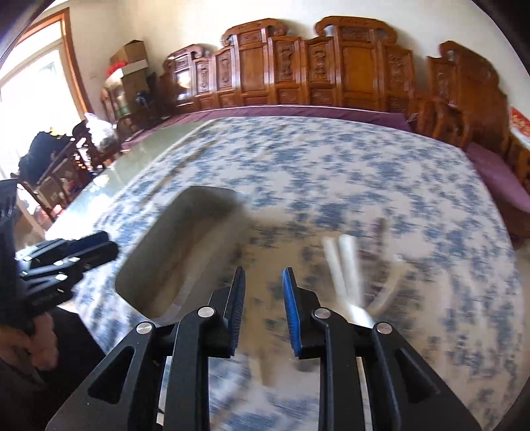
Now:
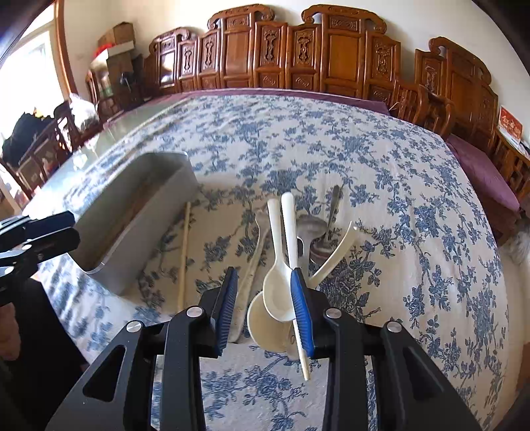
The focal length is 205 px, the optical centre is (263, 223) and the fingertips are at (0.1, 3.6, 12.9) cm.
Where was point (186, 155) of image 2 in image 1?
[233, 188]
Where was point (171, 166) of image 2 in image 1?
[223, 202]
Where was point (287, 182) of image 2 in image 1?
[335, 216]
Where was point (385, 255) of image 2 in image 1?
[425, 282]
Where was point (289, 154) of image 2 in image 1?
[332, 185]
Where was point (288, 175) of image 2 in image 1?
[335, 209]
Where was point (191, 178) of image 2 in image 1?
[247, 215]
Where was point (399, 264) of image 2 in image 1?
[436, 288]
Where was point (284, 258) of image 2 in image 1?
[346, 296]
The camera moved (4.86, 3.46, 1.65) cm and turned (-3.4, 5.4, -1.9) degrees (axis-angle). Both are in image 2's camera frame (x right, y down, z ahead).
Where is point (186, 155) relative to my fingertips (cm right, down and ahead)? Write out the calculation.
Same point in image 1: (233, 188)
Lens distortion: too large to triangulate
Depth by eye ≈ 26.1 cm
Right of the camera ≈ -10.8 cm
Down from the camera ≈ -9.6 cm
From the fingertips = (right, down, depth) − fingertips = (-10.8, -9.6, 26.1) − (0.1, 3.6, 12.9) = (-10.9, -13.2, 13.2) cm
Between the fingers? no
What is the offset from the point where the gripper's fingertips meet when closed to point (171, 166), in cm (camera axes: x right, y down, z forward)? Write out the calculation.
Same point in image 1: (223, 202)
Lens distortion: too large to triangulate
Depth by eye ≈ 29.6 cm
Right of the camera ≈ -14.8 cm
Down from the camera ≈ -9.2 cm
From the fingertips = (right, down, depth) − fingertips = (-14.8, -9.2, 29.6) − (0.1, 3.6, 12.9) = (-14.9, -12.8, 16.7) cm
Between the fingers? no
